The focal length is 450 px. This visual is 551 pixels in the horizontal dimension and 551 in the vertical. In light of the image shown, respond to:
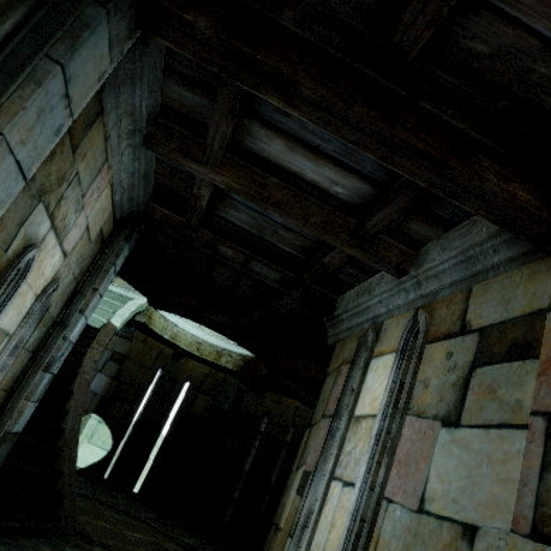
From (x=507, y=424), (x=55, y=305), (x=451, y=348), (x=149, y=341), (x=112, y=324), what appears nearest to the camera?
(x=507, y=424)

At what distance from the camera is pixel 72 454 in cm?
734

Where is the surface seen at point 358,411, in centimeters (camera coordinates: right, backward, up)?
(80, -454, -135)

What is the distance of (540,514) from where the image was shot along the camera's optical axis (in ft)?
7.36

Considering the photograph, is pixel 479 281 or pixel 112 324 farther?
pixel 112 324

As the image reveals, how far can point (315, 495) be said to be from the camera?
14.8 ft

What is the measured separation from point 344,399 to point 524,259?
2.43 meters

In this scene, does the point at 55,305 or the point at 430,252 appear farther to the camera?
the point at 55,305

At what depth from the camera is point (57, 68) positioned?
84.0 inches

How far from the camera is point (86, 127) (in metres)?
3.29

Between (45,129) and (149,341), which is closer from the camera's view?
(45,129)

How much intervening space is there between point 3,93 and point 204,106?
7.10ft

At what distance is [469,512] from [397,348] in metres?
1.79

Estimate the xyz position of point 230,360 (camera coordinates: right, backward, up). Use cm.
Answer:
(-115, -1135, -216)

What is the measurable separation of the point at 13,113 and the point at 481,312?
128 inches

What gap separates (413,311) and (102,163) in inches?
127

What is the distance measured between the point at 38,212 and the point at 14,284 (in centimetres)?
63

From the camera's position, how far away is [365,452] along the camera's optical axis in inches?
159

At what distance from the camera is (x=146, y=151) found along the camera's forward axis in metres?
4.48

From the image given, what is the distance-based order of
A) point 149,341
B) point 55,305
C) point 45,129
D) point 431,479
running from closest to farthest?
point 45,129 < point 431,479 < point 55,305 < point 149,341

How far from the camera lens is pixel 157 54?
11.2 ft

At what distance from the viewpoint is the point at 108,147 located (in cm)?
392

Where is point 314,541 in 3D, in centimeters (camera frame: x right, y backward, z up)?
(34, -410, -239)
